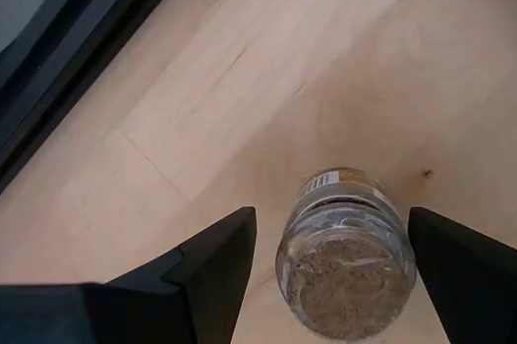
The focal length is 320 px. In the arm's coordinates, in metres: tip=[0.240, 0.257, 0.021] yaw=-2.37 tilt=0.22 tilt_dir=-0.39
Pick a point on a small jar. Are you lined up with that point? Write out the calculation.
Small jar: at (346, 255)
Spot straight below the gripper: (331, 225)
Offset right in the image ≈ 0.004 m
Offset up in the image ≈ 0.002 m
Image right, in the arm's axes = (cos(yaw), sin(yaw)) = (cos(-2.37), sin(-2.37)) = (-0.717, -0.697)
Image up, in the arm's axes = (-sin(yaw), cos(yaw)) = (0.697, -0.717)
Move = offset right · image right + offset up · image up = 0.004 · (-0.717, -0.697) + 0.002 · (0.697, -0.717) = (-0.001, -0.004) m
New position = tip + move = (0.240, 0.257) + (-0.001, -0.004) = (0.239, 0.253) m
Length of the move = √((-0.001)² + (-0.004)²) = 0.004 m
Lined up (within 0.02 m)? 0.004 < 0.02, so yes
